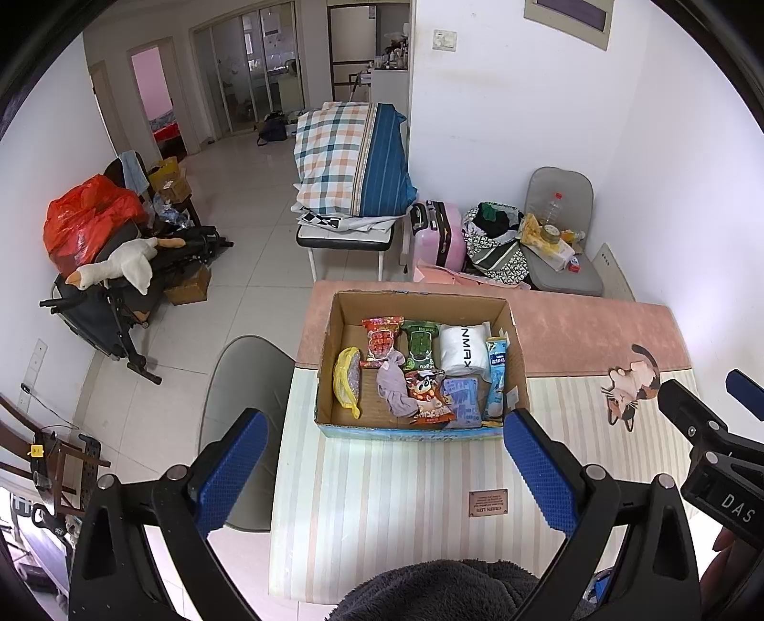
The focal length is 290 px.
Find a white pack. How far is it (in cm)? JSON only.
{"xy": [461, 351], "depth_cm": 52.2}
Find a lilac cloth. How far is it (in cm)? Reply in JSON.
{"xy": [393, 387], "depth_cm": 50.1}
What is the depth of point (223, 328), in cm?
147.0
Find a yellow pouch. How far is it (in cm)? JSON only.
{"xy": [348, 379], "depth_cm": 51.0}
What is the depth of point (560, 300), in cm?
67.8
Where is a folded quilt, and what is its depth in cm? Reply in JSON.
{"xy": [353, 158], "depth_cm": 109.9}
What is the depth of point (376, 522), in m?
0.415
